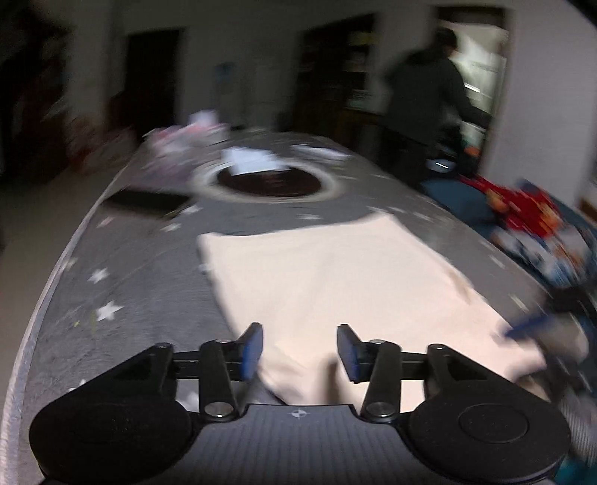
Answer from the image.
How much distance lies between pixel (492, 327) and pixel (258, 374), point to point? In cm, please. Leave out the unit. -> 24.2
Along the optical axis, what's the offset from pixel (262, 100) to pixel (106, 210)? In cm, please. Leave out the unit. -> -350.4
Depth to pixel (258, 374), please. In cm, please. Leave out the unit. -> 18.5
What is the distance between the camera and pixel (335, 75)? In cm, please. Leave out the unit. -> 318.3
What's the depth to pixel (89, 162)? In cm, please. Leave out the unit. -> 233.5
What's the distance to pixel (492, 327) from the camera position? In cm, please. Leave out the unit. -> 23.9
